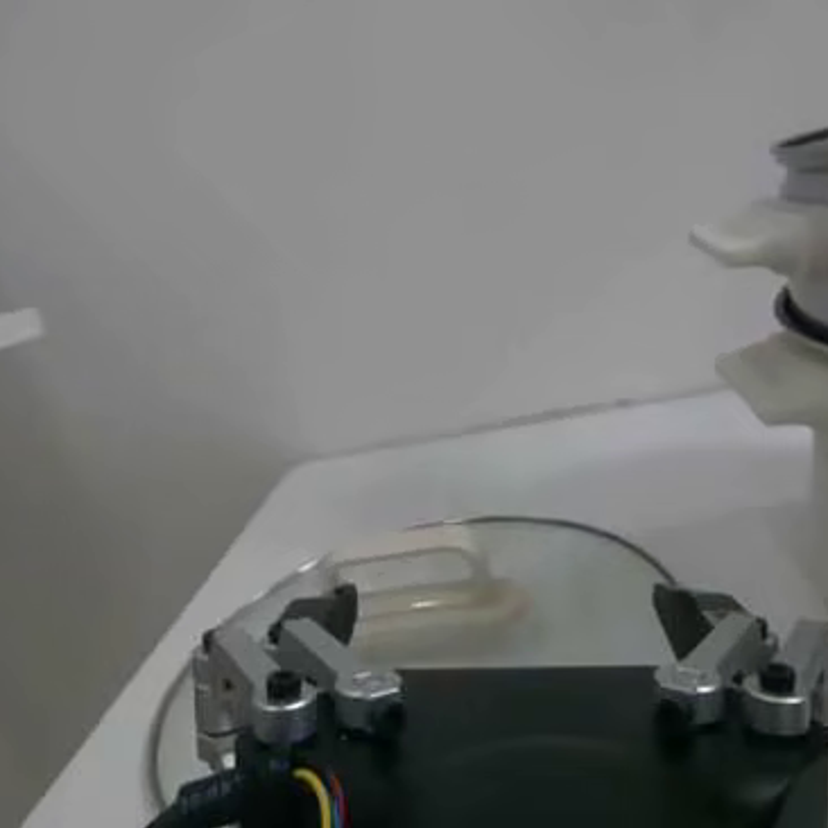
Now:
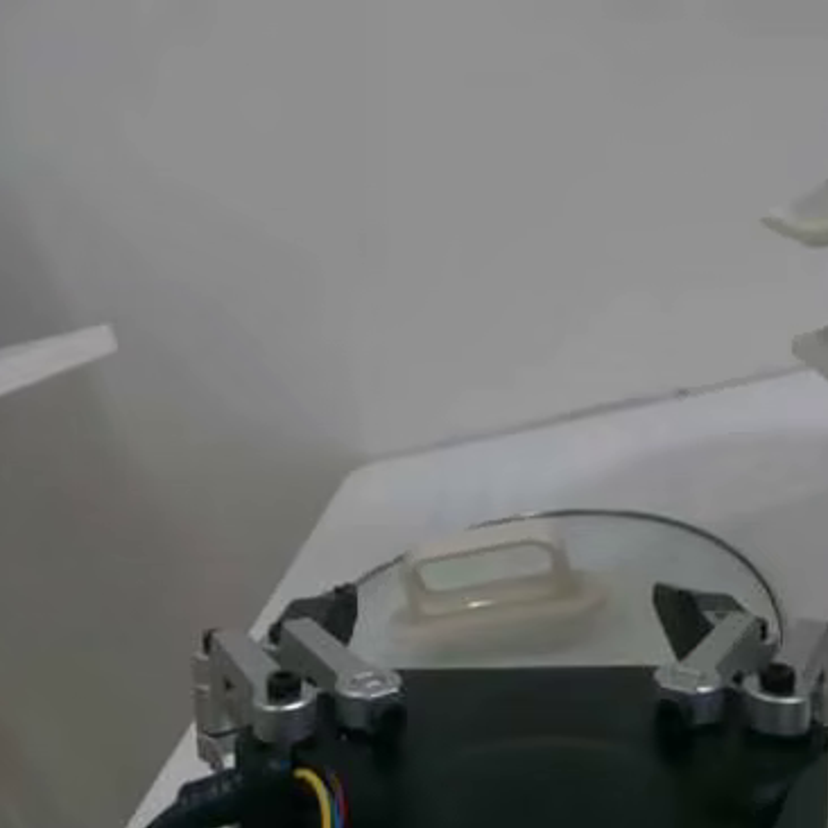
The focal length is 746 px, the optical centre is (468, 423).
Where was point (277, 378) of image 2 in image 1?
[215, 372]
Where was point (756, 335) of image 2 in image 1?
[696, 352]
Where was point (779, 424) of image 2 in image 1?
[712, 440]
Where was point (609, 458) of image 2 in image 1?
[545, 466]
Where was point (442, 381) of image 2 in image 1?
[384, 382]
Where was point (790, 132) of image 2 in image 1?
[736, 153]
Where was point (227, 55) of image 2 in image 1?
[176, 39]
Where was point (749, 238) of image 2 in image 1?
[693, 255]
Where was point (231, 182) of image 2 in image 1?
[176, 169]
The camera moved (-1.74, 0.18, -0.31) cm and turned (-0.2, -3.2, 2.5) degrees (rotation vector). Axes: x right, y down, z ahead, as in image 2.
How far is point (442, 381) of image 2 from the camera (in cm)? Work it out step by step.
Match in image 1: (384, 382)
Lens distortion: small
Without the rotation = (384, 382) rotated by (0.2, 3.2, -2.5) degrees = (424, 382)
Disparity in x = 424 - 442 = -18 px
Pixels from centre = 424 - 468 = -44 px
Depth = (focal length * move right - pixels from centre * move ahead) / disparity = (746 * (-1.74) - (-44) * (-0.31)) / (-18) = (-1298.04 - 13.64) / (-18) = -1311.68 / (-18) = 72.9 cm
